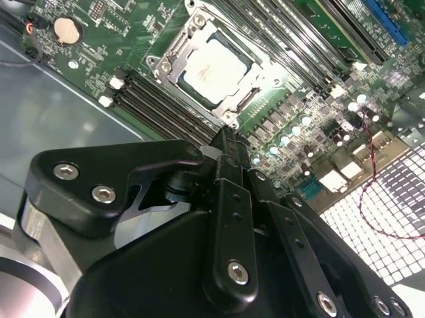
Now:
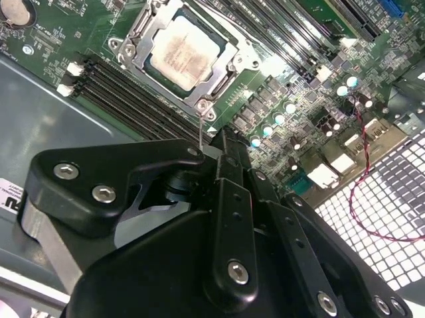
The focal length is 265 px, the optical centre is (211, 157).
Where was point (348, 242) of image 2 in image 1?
[355, 241]
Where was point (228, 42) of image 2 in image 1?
[254, 62]
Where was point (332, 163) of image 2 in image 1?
[341, 170]
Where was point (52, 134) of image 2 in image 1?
[90, 140]
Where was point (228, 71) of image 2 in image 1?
[252, 87]
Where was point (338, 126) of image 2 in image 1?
[347, 137]
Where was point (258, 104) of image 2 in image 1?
[277, 116]
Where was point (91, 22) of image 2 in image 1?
[132, 42]
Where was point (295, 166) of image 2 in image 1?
[308, 172]
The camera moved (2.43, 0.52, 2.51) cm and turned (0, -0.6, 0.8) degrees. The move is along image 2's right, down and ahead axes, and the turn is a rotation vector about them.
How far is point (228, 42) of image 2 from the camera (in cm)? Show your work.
Match in image 1: (254, 62)
Lens distortion: small
Corrected for the turn = (254, 62) rotated by (0, 0.6, -0.8) degrees = (256, 61)
Shift in x = 256 - 228 = 28 px
Pixels from centre = 256 - 211 = 45 px
Depth = (focal length * move right - pixels from centre * move ahead) / shift = (265 * 2.43 - 45 * 2.51) / 28 = (643.95 - 112.95) / 28 = 531 / 28 = 19.0 cm
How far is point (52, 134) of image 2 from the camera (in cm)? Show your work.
Match in image 1: (90, 140)
Lens distortion: small
Corrected for the turn = (90, 140) rotated by (0, 0.6, -0.8) degrees = (93, 142)
Shift in x = 93 - 52 = 41 px
Pixels from centre = 93 - 211 = -118 px
Depth = (focal length * move right - pixels from centre * move ahead) / shift = (265 * 2.43 - (-118) * 2.51) / 41 = (643.95 - (-296.18)) / 41 = 940.13 / 41 = 22.9 cm
